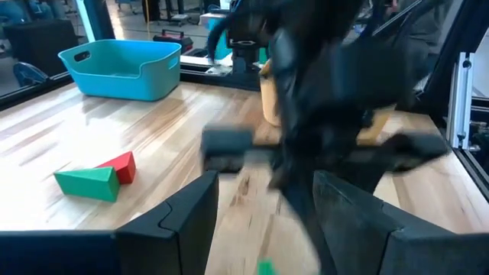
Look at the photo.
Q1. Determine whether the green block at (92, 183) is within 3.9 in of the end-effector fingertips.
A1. Nope

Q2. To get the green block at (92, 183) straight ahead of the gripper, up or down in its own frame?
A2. Down

